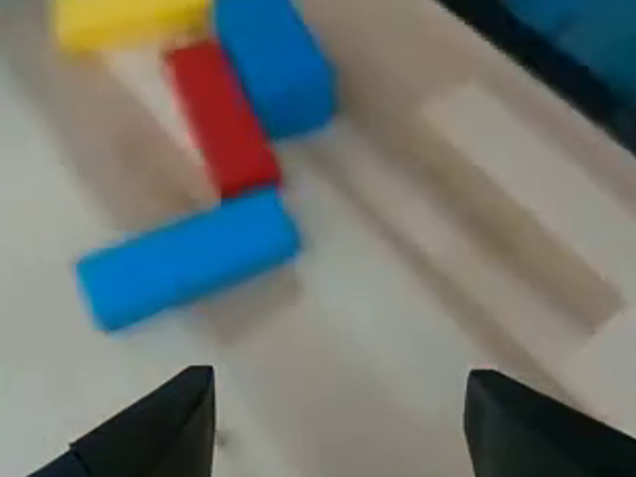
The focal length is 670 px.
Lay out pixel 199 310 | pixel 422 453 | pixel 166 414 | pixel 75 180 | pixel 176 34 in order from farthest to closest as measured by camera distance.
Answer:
1. pixel 176 34
2. pixel 75 180
3. pixel 199 310
4. pixel 422 453
5. pixel 166 414

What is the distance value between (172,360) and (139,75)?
0.436ft

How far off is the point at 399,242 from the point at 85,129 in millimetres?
136

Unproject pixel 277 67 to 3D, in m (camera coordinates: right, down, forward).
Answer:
(-0.016, -0.064, 0.255)

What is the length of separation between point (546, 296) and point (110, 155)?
175 mm

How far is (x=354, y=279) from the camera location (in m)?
0.242

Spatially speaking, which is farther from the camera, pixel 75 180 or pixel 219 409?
pixel 75 180

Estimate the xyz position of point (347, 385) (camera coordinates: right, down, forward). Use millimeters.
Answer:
(10, 49, 221)

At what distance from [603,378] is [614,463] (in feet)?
0.556

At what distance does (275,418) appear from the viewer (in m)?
0.214

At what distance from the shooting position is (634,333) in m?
0.236

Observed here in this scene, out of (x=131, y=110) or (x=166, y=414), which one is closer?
(x=166, y=414)

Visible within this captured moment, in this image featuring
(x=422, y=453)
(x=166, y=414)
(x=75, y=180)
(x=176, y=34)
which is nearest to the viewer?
(x=166, y=414)

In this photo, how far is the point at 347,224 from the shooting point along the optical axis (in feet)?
0.833

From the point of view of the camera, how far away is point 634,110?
0.285 m

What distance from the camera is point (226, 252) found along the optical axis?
0.749 feet

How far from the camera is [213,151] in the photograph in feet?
0.821

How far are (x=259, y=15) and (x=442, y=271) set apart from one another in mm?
123

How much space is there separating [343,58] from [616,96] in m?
0.116

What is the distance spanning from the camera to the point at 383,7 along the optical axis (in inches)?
12.43

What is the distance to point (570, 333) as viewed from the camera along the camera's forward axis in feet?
0.771

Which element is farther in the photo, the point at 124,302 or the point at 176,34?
the point at 176,34

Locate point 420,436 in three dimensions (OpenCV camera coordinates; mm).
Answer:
(33, 64, 213)
